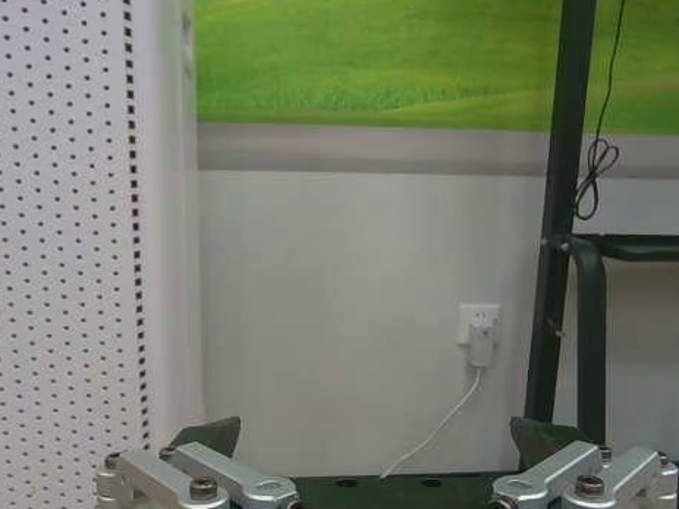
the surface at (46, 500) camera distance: 601 mm
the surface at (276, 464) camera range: 1180 mm
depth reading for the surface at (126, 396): 594 mm
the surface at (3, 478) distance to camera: 592 mm
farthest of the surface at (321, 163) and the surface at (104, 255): the surface at (321, 163)
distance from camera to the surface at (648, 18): 1119 mm
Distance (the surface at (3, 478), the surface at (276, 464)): 660 mm
